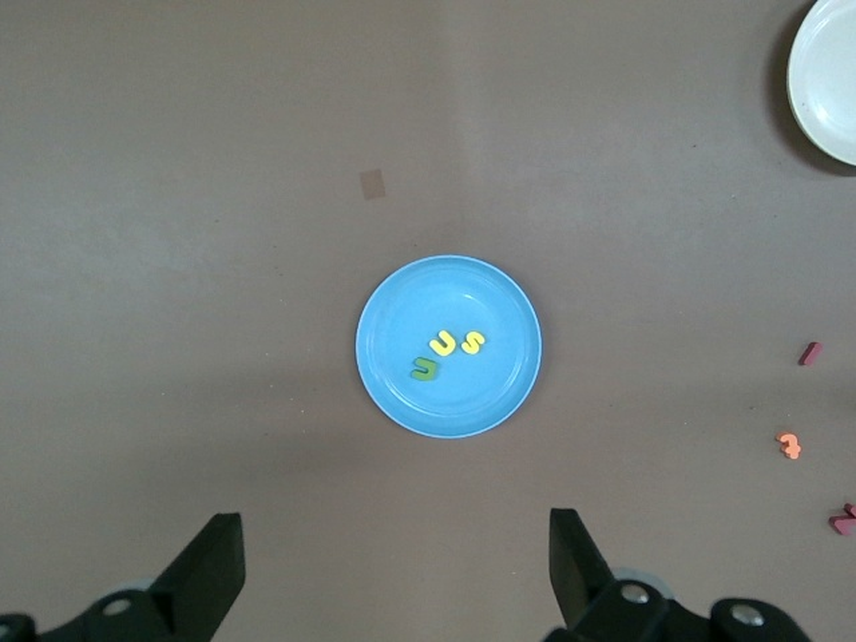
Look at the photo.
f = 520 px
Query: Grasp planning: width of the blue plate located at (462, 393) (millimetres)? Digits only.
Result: 197
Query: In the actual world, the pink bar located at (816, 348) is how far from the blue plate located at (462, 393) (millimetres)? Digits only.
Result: 393
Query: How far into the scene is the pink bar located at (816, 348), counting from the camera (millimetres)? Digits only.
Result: 564
